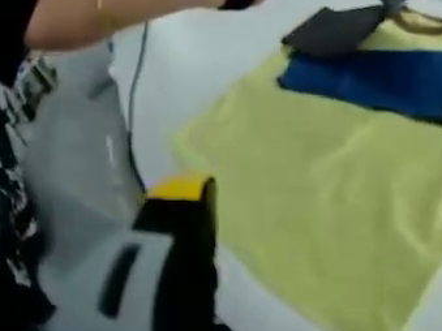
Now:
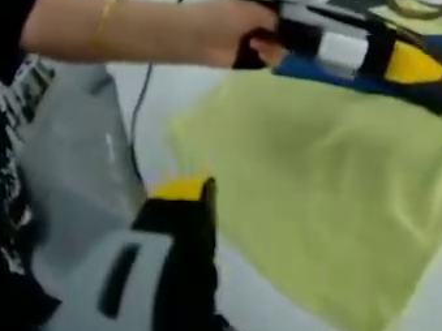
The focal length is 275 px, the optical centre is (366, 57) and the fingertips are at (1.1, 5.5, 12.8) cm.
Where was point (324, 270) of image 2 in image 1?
[327, 280]
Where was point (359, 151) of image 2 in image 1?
[364, 165]
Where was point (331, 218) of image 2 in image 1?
[335, 230]
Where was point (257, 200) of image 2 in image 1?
[260, 210]
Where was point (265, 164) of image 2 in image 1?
[269, 176]
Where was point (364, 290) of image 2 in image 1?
[367, 301]
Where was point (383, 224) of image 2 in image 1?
[387, 236]
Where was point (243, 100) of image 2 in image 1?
[248, 112]
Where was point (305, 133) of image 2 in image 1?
[310, 146]
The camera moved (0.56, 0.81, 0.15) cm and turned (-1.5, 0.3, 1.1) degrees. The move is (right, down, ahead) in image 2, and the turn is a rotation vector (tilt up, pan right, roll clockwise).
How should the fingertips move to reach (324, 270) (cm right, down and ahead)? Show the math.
In image 1: (327, 280)
Lens distortion: too large to triangulate
Depth by eye ≈ 16.3 cm
Right of the camera ≈ -3.3 cm
Down from the camera ≈ 16.4 cm
Offset = (right, down, depth) - fingertips = (-3.3, 16.4, 16.3) - (1.1, 5.5, 12.8) = (-4.4, 10.9, 3.5) cm
Would closing now pinch that exact spot? no
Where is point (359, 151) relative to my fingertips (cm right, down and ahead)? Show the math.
In image 1: (364, 165)
Lens distortion: small
With the camera's turn undone = (364, 165) rotated by (1.5, -0.3, -1.1) degrees = (365, 157)
Shift in x = 365 - 359 = 6 px, too small to triangulate
Depth by eye ≈ 25.1 cm
Right of the camera ≈ -0.7 cm
Down from the camera ≈ 9.0 cm
Offset = (right, down, depth) - fingertips = (-0.7, 9.0, 25.1) - (1.1, 5.5, 12.8) = (-1.8, 3.5, 12.3) cm
Would closing now pinch that exact spot? no
